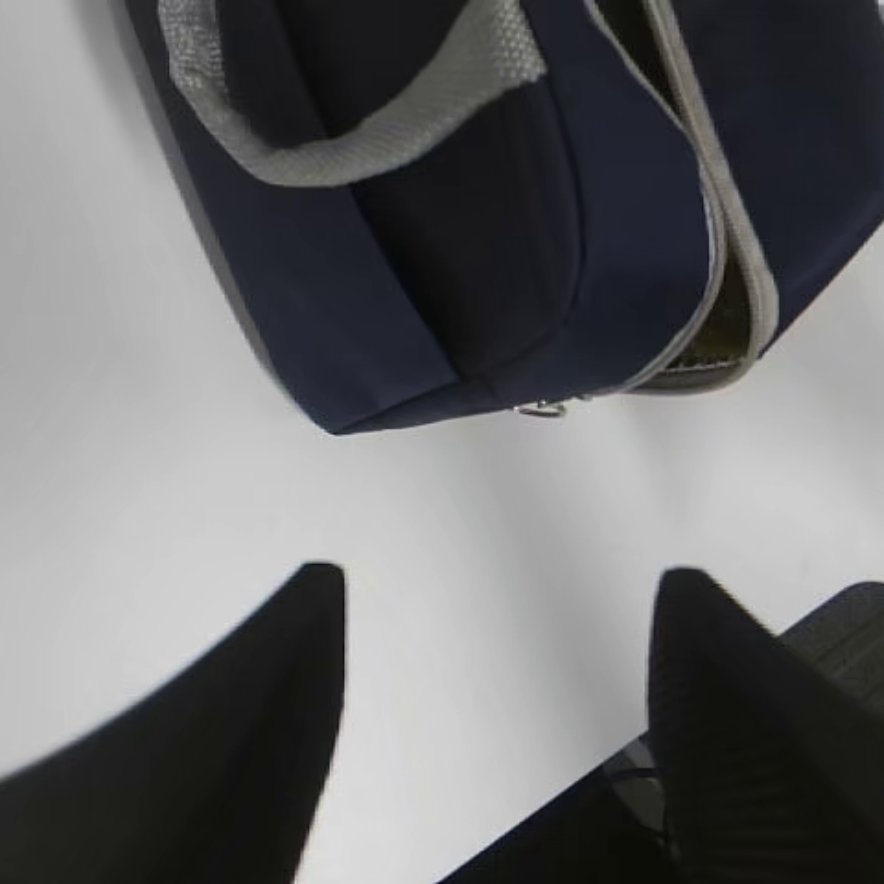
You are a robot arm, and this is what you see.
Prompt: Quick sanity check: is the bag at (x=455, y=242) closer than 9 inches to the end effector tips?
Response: Yes

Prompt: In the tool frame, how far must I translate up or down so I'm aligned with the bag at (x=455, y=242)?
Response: Up 1.2 inches

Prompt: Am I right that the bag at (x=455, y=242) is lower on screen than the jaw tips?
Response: No

